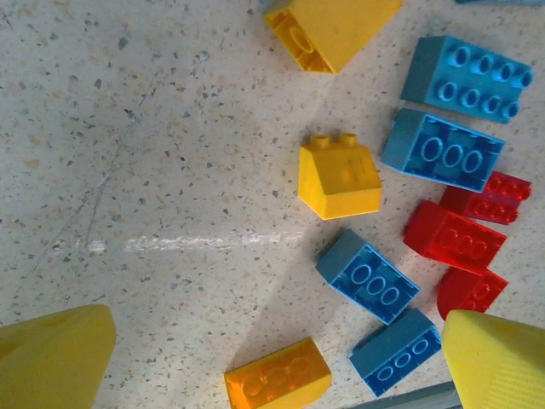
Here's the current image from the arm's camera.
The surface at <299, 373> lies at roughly 8 in from the camera.
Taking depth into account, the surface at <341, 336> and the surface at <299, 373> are 2 in apart.
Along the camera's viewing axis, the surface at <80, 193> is 6 in out.
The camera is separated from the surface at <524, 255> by 11 in.
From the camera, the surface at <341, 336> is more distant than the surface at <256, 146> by 3 in.
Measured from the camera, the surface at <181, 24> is 5 in away.
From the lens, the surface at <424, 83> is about 6 in away.
